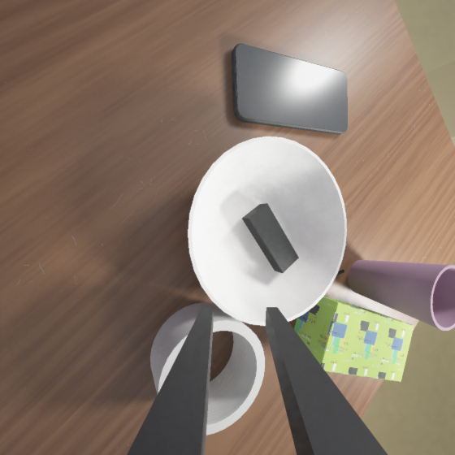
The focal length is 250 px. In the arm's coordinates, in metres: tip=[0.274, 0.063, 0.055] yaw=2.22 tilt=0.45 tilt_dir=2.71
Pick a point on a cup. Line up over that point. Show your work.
Cup: pixel (409, 288)
Going straight down, the gripper lands at: (210, 293)
Offset right in the picture ≈ 0.201 m
Offset up in the picture ≈ -0.010 m, after correcting for the viewing angle (in raw pixels, the point is above the landing spot)
Picture right, in the arm's axes = (cos(yaw), sin(yaw)) = (cos(2.22), sin(2.22)) = (-0.605, 0.797)
Picture up, in the arm's axes = (-sin(yaw), cos(yaw)) = (-0.797, -0.605)
Move = offset right · picture right + offset up · picture up = 0.201 · (-0.605, 0.797) + (-0.010) · (-0.797, -0.605) = (-0.114, 0.166) m
New position = tip + move = (0.274, 0.063) + (-0.114, 0.166) = (0.160, 0.229) m
Length of the move = √((-0.114)² + 0.166²) = 0.201 m
Lined up before the move (within 0.02 m)? 0.201 ≥ 0.02, so no
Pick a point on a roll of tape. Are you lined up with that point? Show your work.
Roll of tape: pixel (231, 379)
Going straight down, the gripper lands at: (210, 293)
Offset right in the picture ≈ 0.031 m
Offset up in the picture ≈ -0.094 m
Picture right, in the arm's axes = (cos(yaw), sin(yaw)) = (cos(2.22), sin(2.22)) = (-0.605, 0.797)
Picture up, in the arm's axes = (-sin(yaw), cos(yaw)) = (-0.797, -0.605)
Move = offset right · picture right + offset up · picture up = 0.031 · (-0.605, 0.797) + (-0.094) · (-0.797, -0.605) = (0.056, 0.082) m
New position = tip + move = (0.274, 0.063) + (0.056, 0.082) = (0.330, 0.145) m
Length of the move = √(0.056² + 0.082²) = 0.099 m
Lined up (within 0.02 m)? 0.099 ≥ 0.02, so no
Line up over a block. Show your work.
Block: pixel (270, 237)
Going straight down, the gripper lands at: (210, 293)
Offset right in the picture ≈ 0.072 m
Offset up in the picture ≈ 0.042 m
Picture right, in the arm's axes = (cos(yaw), sin(yaw)) = (cos(2.22), sin(2.22)) = (-0.605, 0.797)
Picture up, in the arm's axes = (-sin(yaw), cos(yaw)) = (-0.797, -0.605)
Move = offset right · picture right + offset up · picture up = 0.072 · (-0.605, 0.797) + 0.042 · (-0.797, -0.605) = (-0.077, 0.032) m
New position = tip + move = (0.274, 0.063) + (-0.077, 0.032) = (0.197, 0.095) m
Length of the move = √((-0.077)² + 0.032²) = 0.083 m
Lined up before the move (within 0.02 m)? 0.083 ≥ 0.02, so no
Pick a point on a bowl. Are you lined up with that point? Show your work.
Bowl: pixel (298, 214)
Going straight down, the gripper lands at: (210, 293)
Offset right in the picture ≈ 0.118 m
Offset up in the picture ≈ 0.066 m
Picture right, in the arm's axes = (cos(yaw), sin(yaw)) = (cos(2.22), sin(2.22)) = (-0.605, 0.797)
Picture up, in the arm's axes = (-sin(yaw), cos(yaw)) = (-0.797, -0.605)
Move = offset right · picture right + offset up · picture up = 0.118 · (-0.605, 0.797) + 0.066 · (-0.797, -0.605) = (-0.124, 0.054) m
New position = tip + move = (0.274, 0.063) + (-0.124, 0.054) = (0.150, 0.117) m
Length of the move = √((-0.124)² + 0.054²) = 0.135 m
Lined up (within 0.02 m)? 0.135 ≥ 0.02, so no
